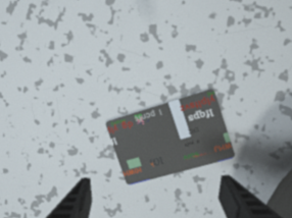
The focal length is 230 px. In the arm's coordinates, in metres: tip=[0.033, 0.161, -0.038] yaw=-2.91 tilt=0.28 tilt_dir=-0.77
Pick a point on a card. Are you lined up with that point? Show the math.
Card: at (171, 138)
Where the gripper would land: (160, 143)
Error right in the picture ≈ 0.008 m
Error up in the picture ≈ 0.005 m
Picture right, in the arm's axes = (cos(yaw), sin(yaw)) = (cos(-2.91), sin(-2.91)) = (-0.973, -0.230)
Picture up, in the arm's axes = (-sin(yaw), cos(yaw)) = (0.230, -0.973)
Move = error right * picture right + error up * picture up = 0.008 * (-0.973, -0.230) + 0.005 * (0.230, -0.973) = (-0.007, -0.007) m
New position = tip + move = (0.033, 0.161) + (-0.007, -0.007) = (0.026, 0.154) m
Length of the move = sqrt((-0.007)^2 + (-0.007)^2) = 0.010 m
Lined up (within 0.02 m)? 0.010 < 0.02, so yes
